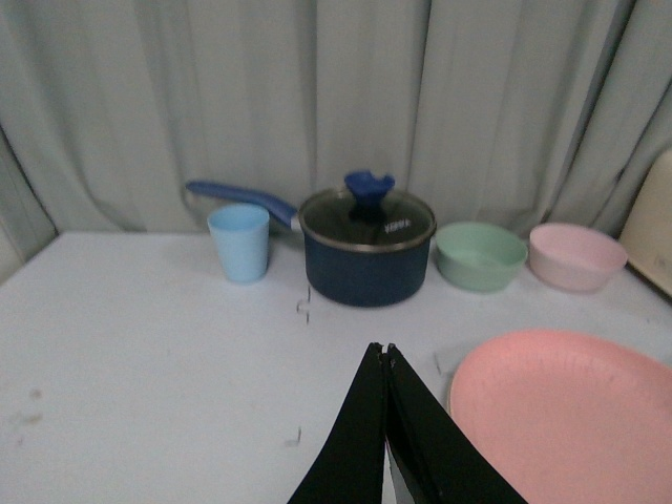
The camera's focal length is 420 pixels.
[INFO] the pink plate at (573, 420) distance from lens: 36.7 centimeters
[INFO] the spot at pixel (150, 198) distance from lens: 59.5 centimeters
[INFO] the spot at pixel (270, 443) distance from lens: 35.5 centimeters
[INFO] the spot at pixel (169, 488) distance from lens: 32.2 centimeters
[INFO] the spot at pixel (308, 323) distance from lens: 48.5 centimeters
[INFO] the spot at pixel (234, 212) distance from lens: 54.6 centimeters
